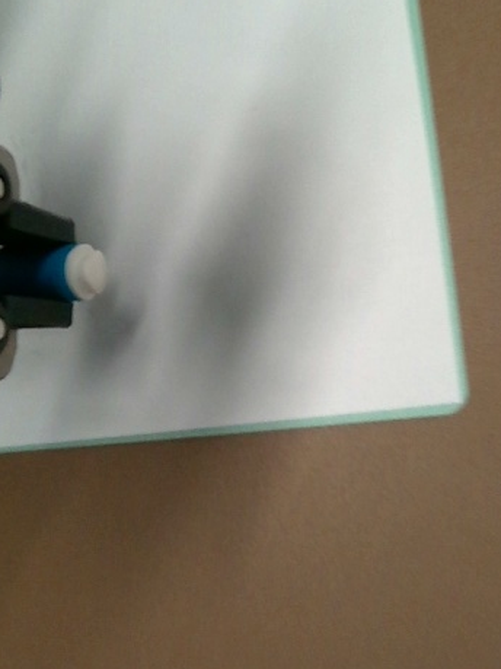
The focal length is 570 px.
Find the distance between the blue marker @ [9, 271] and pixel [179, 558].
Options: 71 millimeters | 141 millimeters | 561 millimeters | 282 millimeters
141 millimeters
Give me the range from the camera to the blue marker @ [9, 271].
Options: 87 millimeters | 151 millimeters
151 millimeters
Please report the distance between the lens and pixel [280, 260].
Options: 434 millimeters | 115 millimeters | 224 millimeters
224 millimeters
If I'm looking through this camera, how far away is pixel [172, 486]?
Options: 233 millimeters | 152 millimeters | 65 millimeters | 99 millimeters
233 millimeters
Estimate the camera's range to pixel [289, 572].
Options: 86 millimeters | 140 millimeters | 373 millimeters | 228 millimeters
228 millimeters
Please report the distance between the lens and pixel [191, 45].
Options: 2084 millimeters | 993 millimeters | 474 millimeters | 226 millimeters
226 millimeters
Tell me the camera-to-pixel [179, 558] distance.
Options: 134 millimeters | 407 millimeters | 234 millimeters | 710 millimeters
234 millimeters
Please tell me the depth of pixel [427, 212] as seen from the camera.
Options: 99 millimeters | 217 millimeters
217 millimeters
